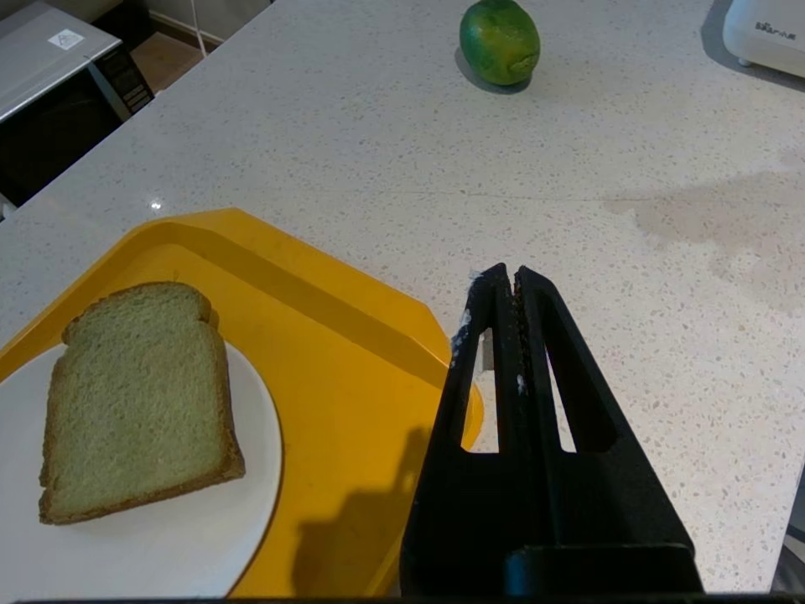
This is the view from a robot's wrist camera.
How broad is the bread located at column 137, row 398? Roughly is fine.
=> Somewhere near 4 in.
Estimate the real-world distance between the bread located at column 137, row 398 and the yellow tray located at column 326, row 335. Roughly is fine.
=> The distance is about 5 in.
